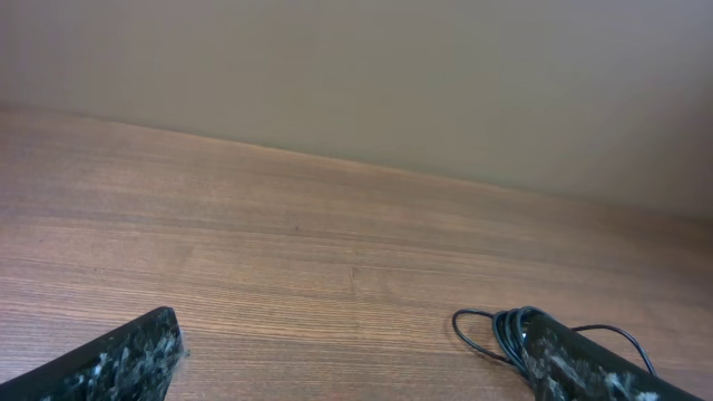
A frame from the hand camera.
Estimate the distance that separates pixel (626, 104) and pixel (325, 142). Answer in cm.
Answer:
54.0 centimetres.
Judging from the image, how far is pixel (241, 332) from pixel (188, 254)? Answer in cm.
Answer:
10.6 centimetres.
Do you think pixel (367, 238) or pixel (325, 142) is closer to the camera?
Answer:
Pixel (367, 238).
depth of pixel (632, 160)
Answer in cm.
Answer:
70.3 centimetres.
I need the actual distance from pixel (188, 307) to pixel (367, 238), not the on-screen one. Answer in cm.
Answer:
21.1 centimetres.
If I'm looking through this camera, how far away is pixel (188, 307)? Answer in cm.
Answer:
29.3 centimetres.
